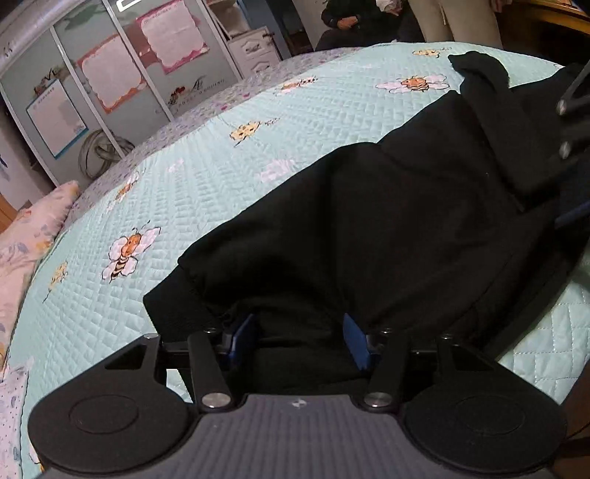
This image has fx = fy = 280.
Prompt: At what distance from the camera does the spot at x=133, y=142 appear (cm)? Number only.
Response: 208.5

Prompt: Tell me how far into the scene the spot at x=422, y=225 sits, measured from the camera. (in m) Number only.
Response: 0.162

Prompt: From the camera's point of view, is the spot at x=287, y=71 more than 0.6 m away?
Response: yes

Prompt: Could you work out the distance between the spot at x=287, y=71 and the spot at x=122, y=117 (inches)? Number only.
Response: 71.0

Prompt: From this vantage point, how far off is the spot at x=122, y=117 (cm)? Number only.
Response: 191.3

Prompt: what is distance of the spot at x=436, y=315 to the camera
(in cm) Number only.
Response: 13.2

